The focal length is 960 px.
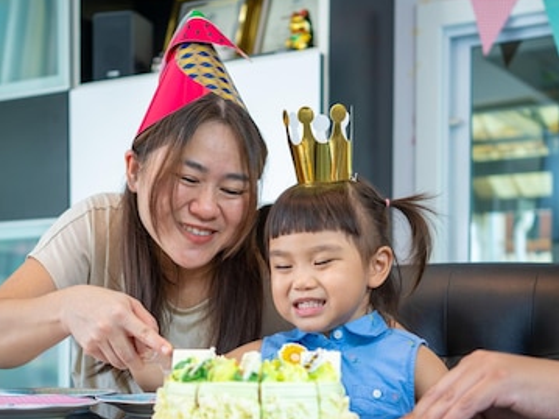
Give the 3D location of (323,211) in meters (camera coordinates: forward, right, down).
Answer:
(1.45, 0.07, 0.00)

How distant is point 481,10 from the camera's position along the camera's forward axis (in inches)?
123

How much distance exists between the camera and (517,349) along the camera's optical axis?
169 cm

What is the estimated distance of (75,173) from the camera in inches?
136

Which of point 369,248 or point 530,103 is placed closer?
point 369,248

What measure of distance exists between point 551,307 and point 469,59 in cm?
176

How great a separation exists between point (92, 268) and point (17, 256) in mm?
2044

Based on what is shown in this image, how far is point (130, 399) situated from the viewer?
44.5 inches

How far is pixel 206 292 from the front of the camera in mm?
1691

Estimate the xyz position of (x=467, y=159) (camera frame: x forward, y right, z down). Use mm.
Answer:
(3276, 644, -170)

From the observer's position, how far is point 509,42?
3.22 m

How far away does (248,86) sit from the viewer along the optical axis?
3072 millimetres

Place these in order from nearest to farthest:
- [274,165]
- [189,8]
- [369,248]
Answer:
[369,248] → [274,165] → [189,8]

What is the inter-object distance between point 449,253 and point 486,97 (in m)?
0.55

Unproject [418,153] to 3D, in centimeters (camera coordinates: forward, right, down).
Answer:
(324, 47, -19)

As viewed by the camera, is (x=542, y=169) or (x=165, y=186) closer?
(x=165, y=186)

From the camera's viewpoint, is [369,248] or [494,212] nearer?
[369,248]

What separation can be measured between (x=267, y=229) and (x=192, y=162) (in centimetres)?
16

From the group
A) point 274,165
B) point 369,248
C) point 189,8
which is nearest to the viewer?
point 369,248

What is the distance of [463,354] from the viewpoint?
5.67 feet

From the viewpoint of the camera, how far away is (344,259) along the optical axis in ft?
4.70

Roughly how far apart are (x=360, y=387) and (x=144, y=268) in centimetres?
46

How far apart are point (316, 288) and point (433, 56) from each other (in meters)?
2.01
